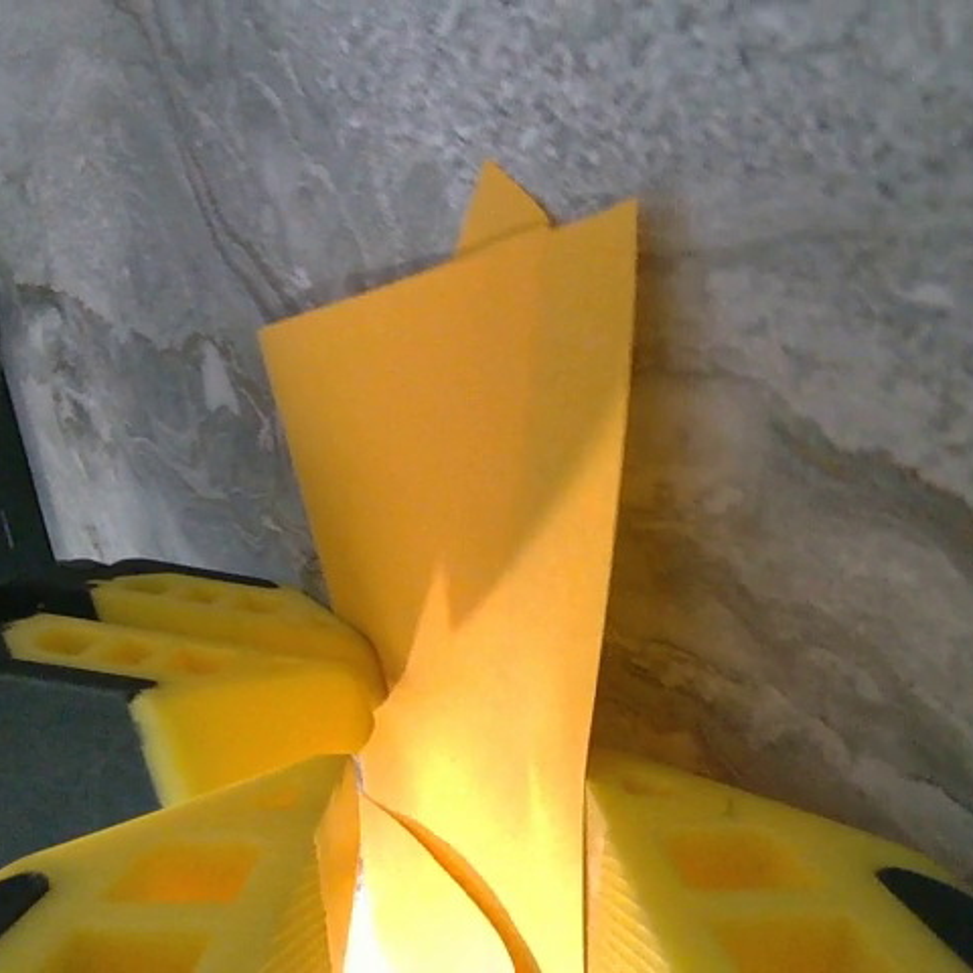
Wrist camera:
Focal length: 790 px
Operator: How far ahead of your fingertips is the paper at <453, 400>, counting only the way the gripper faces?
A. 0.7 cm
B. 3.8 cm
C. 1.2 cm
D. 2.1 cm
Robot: B. 3.8 cm
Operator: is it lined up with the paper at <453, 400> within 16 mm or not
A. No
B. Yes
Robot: A. No
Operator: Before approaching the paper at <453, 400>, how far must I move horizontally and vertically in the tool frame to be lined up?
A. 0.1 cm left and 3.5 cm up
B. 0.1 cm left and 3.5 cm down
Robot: A. 0.1 cm left and 3.5 cm up
